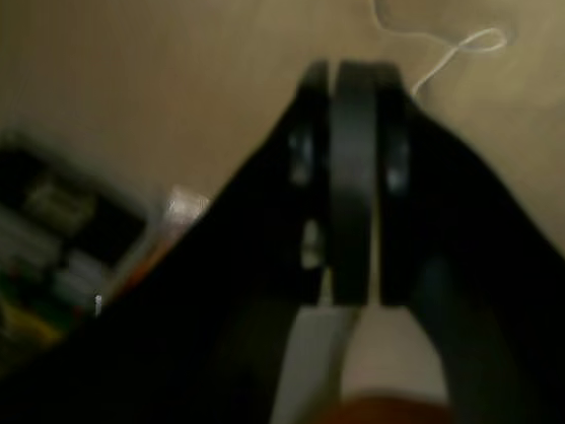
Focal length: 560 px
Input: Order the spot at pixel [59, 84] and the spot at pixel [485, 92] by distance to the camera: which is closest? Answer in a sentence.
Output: That's the spot at pixel [485, 92].
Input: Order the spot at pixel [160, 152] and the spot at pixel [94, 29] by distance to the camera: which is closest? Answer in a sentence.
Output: That's the spot at pixel [94, 29].
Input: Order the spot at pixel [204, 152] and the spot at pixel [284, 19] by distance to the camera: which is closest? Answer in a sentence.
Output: That's the spot at pixel [284, 19].
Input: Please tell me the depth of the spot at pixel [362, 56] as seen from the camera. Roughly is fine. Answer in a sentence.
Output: The depth is 36 inches.
